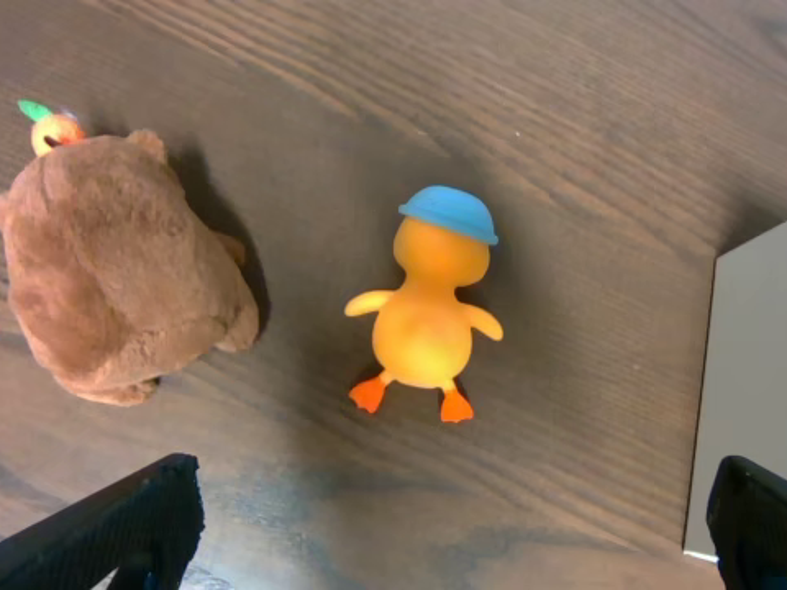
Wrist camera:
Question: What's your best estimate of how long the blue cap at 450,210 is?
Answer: Roughly 0.042 m.

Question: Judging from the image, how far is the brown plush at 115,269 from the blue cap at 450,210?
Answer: Roughly 0.145 m.

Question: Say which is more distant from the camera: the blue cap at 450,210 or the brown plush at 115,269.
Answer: The blue cap.

